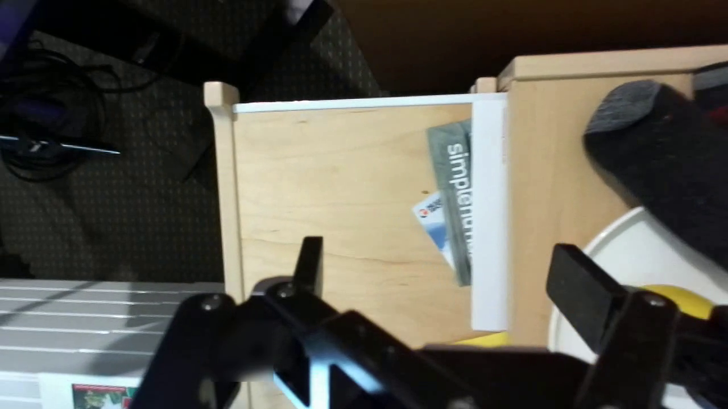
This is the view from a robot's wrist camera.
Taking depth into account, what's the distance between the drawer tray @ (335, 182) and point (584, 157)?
22.2 centimeters
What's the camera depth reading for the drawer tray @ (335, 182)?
41.2 centimeters
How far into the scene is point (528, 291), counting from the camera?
36.3 centimeters
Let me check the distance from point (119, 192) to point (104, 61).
37.5 centimeters
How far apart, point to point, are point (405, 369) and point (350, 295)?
35.3 centimeters
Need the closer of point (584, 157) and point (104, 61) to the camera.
point (584, 157)
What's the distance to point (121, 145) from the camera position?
121.0 centimeters
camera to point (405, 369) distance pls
8.0 centimeters
